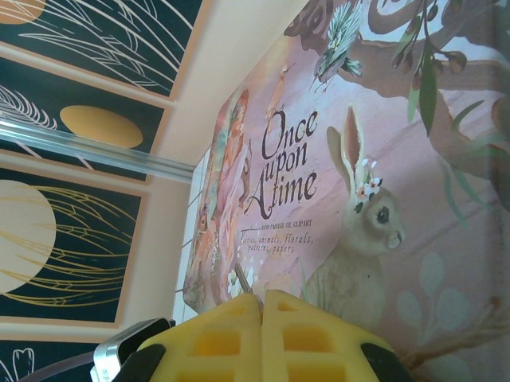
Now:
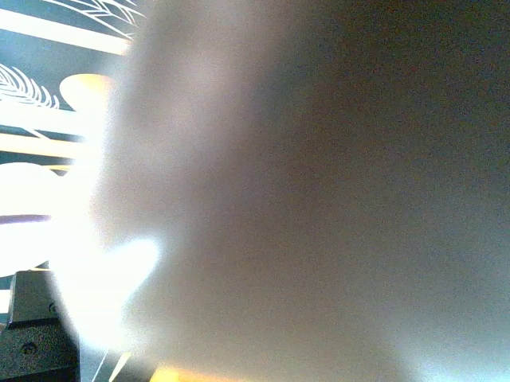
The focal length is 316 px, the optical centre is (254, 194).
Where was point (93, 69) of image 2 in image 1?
[96, 103]
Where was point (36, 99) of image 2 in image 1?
[34, 118]
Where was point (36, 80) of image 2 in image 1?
[36, 104]
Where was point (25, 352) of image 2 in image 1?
out of view
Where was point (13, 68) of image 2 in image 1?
[16, 91]
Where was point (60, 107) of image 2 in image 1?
[58, 128]
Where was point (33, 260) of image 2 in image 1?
[8, 285]
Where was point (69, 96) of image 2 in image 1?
[68, 121]
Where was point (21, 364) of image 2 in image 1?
out of view
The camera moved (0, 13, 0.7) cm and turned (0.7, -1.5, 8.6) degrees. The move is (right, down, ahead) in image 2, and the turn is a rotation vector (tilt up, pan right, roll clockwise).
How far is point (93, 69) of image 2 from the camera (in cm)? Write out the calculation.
Same point in image 1: (96, 103)
Lens distortion: small
Without the rotation = (96, 103) rotated by (-0.7, 1.5, -8.6) degrees = (95, 132)
Disparity in y = 132 - 69 = 63 px
Pixels from centre = 132 - 194 = -62 px
Depth = (focal length * move down - pixels from centre * move ahead) / disparity = (316 * 13 - (-62) * 0.7) / 63 = (4108 - (-43.4)) / 63 = 4151.4 / 63 = 65.9 cm
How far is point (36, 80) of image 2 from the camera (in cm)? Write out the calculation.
Same point in image 1: (36, 104)
Lens distortion: small
Without the rotation = (36, 104) rotated by (-0.7, 1.5, -8.6) degrees = (38, 142)
Disparity in y = 142 - 80 = 62 px
Pixels from centre = 142 - 194 = -52 px
Depth = (focal length * move down - pixels from centre * move ahead) / disparity = (316 * 13 - (-52) * 0.7) / 62 = (4108 - (-36.4)) / 62 = 4144.4 / 62 = 66.8 cm
